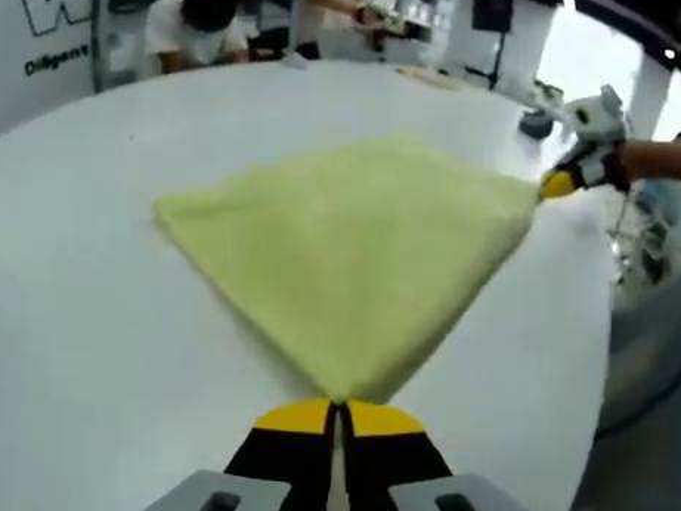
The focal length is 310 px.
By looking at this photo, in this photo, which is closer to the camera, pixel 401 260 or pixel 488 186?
pixel 401 260

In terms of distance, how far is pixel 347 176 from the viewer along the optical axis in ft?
1.05

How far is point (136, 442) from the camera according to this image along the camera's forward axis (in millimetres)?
108

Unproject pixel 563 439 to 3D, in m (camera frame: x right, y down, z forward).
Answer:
(0.140, 0.113, 0.133)

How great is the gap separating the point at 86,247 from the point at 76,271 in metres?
0.03

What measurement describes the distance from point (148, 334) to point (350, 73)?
1.11m

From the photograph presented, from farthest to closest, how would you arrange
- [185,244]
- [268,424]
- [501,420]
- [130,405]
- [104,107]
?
1. [104,107]
2. [185,244]
3. [501,420]
4. [130,405]
5. [268,424]

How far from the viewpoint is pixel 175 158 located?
12.73 inches

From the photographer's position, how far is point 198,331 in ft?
0.54

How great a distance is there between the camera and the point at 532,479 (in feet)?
0.38

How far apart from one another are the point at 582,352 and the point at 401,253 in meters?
0.17

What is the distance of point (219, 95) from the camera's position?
574mm

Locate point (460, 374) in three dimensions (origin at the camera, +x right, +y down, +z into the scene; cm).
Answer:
(7.1, 7.0, 16.7)

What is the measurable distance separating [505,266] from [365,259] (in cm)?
13.5

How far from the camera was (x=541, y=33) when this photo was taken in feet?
11.02

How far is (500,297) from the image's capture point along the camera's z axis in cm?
22.2

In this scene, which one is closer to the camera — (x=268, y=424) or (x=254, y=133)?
(x=268, y=424)

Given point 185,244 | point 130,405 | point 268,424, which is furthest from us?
point 185,244

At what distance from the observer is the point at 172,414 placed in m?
0.12

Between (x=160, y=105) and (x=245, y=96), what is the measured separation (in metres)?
0.18

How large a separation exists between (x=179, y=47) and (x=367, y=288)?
4.109 ft

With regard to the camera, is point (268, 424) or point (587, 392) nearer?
point (268, 424)

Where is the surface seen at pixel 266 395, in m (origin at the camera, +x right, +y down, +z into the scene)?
(-0.037, 0.070, 0.144)
